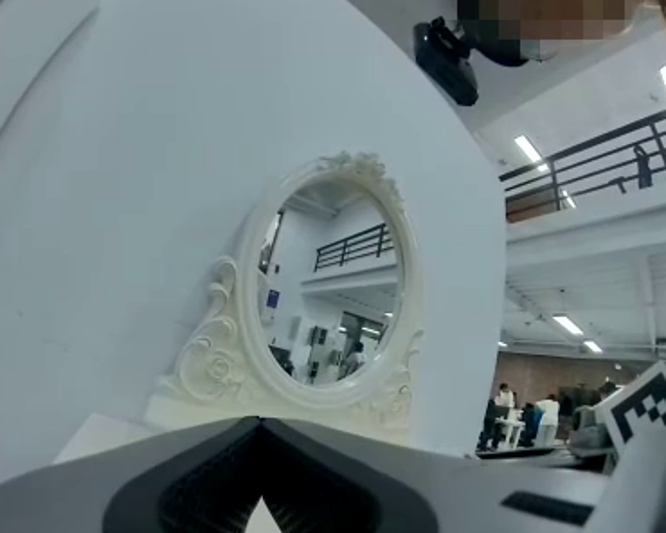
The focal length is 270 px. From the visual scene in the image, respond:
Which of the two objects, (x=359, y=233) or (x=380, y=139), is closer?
(x=359, y=233)

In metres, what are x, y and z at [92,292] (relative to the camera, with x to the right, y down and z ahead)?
(-0.508, 0.050, 0.435)

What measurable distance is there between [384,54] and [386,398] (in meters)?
1.31

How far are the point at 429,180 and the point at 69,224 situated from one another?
112.4 centimetres

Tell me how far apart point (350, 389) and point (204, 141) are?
29.33 inches

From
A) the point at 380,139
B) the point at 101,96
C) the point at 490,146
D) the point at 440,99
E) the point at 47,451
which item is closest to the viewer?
the point at 47,451

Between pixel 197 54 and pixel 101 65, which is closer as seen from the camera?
pixel 101 65

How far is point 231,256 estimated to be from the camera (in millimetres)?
577

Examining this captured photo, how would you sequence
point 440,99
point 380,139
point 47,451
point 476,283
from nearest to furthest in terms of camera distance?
point 47,451
point 380,139
point 476,283
point 440,99

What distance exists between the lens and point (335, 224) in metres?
0.77

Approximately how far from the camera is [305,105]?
78.1 centimetres

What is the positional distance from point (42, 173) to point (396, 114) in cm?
114.0

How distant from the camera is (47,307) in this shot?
0.38 metres

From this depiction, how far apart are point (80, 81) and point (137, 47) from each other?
0.656 ft

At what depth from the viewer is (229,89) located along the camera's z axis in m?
0.66

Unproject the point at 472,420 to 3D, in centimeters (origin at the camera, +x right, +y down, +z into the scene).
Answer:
(59.7, 60.5, 100.7)

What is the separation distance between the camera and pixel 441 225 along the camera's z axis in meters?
1.01

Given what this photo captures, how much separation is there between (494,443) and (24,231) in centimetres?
555.1

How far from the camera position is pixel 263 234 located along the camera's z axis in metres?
0.62

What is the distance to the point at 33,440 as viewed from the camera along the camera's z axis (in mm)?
297

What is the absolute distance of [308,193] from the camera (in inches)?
28.56

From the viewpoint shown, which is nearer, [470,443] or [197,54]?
[197,54]

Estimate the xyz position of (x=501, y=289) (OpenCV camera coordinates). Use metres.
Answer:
(0.766, 0.090, 1.201)
